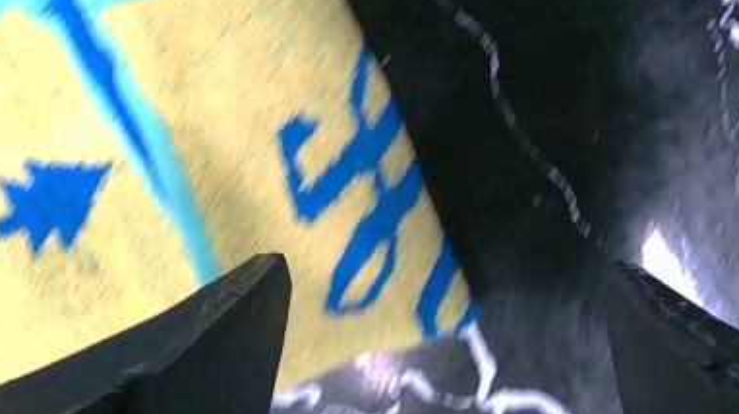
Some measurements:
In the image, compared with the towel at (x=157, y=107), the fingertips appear lower.
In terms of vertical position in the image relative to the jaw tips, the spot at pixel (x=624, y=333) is further down.
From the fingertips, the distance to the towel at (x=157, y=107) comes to 93 mm.
